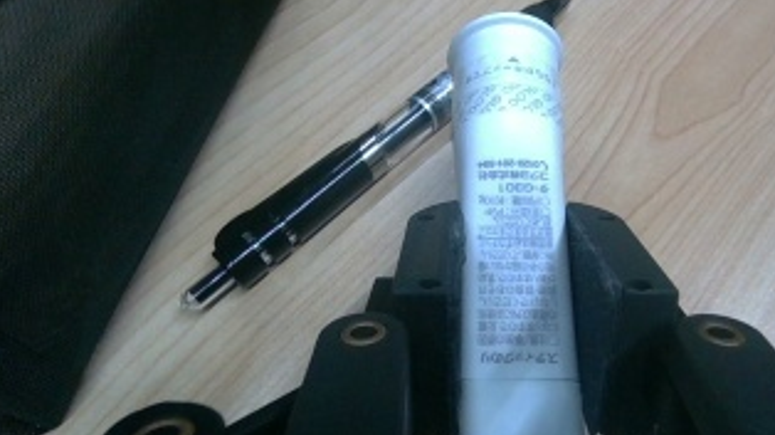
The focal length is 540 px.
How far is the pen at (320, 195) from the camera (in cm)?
13.8
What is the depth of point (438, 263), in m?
0.085
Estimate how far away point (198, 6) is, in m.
0.127
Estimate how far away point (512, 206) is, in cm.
9.9
